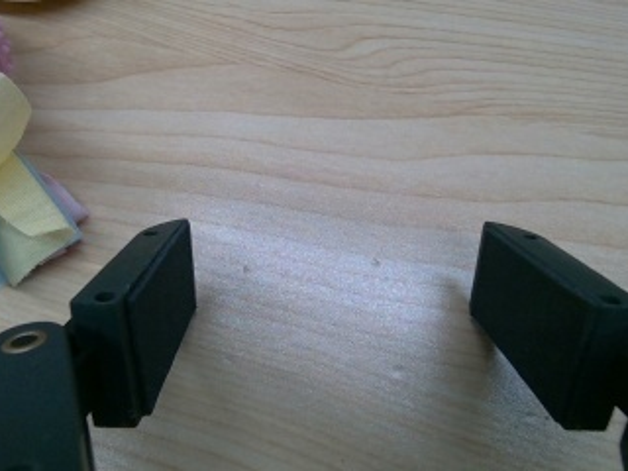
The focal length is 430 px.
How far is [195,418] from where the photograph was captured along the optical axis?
91mm

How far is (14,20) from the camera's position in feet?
0.493

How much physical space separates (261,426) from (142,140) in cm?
8.8

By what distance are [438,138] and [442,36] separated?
0.048 meters

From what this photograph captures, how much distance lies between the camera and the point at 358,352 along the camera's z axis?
0.324 feet

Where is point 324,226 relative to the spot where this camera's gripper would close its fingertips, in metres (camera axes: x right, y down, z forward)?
(-0.002, -0.009, 0.002)

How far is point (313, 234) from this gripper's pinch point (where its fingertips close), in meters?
0.009

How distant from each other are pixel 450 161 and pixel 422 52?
0.157ft

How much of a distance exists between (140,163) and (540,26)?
14.8 centimetres

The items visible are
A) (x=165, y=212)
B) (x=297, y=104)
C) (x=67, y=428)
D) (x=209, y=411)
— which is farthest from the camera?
(x=297, y=104)

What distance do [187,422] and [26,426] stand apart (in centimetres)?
5.0

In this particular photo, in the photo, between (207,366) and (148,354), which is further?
(207,366)

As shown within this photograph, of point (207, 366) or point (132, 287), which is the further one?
point (207, 366)

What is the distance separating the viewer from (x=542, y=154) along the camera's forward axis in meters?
0.128

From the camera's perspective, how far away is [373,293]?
10.6 cm

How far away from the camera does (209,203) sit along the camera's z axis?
0.116 m

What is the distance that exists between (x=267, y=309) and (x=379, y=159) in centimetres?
5.5

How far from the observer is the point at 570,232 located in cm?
11.6

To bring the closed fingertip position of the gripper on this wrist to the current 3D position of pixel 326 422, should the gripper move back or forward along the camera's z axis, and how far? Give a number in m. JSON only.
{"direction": "back", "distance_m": 0.021}

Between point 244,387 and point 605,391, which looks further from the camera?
point 244,387

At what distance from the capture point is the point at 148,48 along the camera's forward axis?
14.5 centimetres

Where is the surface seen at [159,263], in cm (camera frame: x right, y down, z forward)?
(-2.6, 0.5, 7.2)

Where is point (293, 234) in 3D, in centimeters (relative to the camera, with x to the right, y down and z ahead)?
(-0.5, 0.0, 11.3)

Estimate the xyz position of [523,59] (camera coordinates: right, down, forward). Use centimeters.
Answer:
(7.2, -6.0, 14.8)

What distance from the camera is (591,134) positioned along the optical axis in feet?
0.435

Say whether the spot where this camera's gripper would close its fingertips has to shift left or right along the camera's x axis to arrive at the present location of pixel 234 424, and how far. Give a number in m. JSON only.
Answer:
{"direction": "left", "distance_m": 0.022}

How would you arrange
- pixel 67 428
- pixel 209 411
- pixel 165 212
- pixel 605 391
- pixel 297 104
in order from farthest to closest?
pixel 297 104 → pixel 165 212 → pixel 209 411 → pixel 605 391 → pixel 67 428
